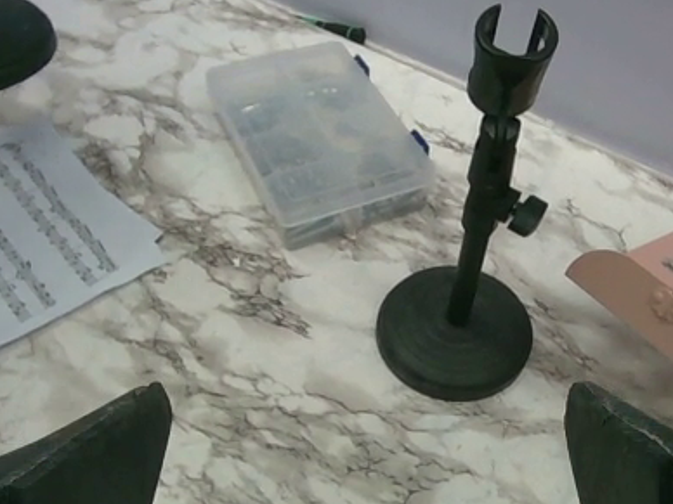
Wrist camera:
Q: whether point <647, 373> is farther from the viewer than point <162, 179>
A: No
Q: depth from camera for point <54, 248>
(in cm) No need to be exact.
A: 55
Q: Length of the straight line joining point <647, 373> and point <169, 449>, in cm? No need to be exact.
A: 34
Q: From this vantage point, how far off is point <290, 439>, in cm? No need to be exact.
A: 44
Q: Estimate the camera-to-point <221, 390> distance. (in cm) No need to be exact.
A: 46
